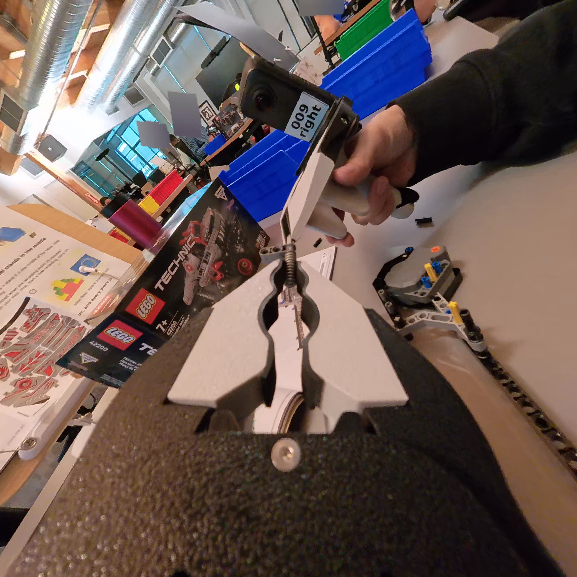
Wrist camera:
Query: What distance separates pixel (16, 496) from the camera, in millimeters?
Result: Roughly 1289 millimeters.
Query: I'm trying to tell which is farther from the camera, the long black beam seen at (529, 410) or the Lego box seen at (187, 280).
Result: I'd go with the Lego box.
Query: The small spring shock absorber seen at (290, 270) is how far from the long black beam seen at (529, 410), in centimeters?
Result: They're about 14.1 centimeters apart.
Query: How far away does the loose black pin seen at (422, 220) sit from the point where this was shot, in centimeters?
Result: About 26.2 centimeters.
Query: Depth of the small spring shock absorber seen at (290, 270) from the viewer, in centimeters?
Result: Close to 13.7 centimeters.
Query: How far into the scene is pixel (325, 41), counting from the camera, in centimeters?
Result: 198.8 centimeters.
